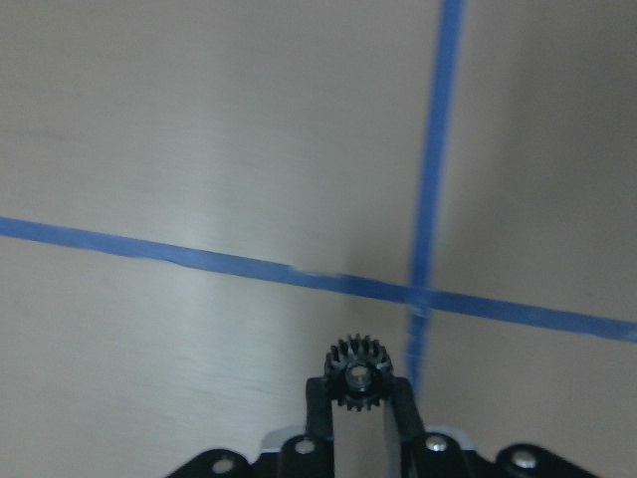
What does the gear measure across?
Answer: 0.022m
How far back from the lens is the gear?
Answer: 0.150m
